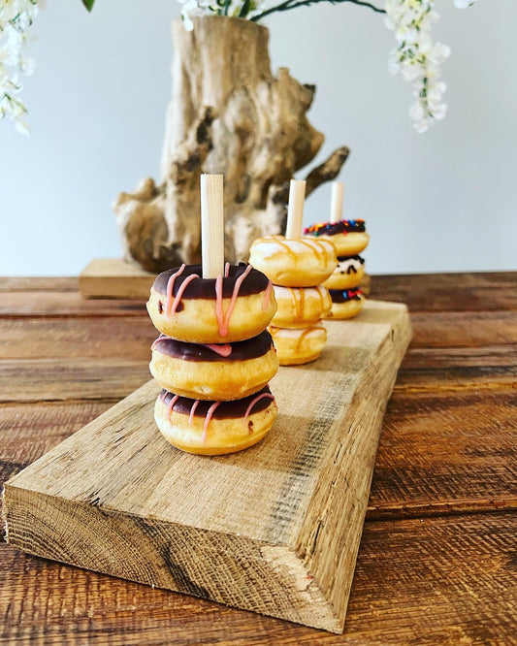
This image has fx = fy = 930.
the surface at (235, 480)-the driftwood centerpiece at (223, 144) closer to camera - the surface at (235, 480)
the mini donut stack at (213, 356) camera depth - 499 millimetres
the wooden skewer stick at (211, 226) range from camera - 502 millimetres
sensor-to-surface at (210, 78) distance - 945 millimetres
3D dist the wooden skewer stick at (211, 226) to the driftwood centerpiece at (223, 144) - 481 millimetres
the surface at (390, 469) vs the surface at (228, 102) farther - the surface at (228, 102)
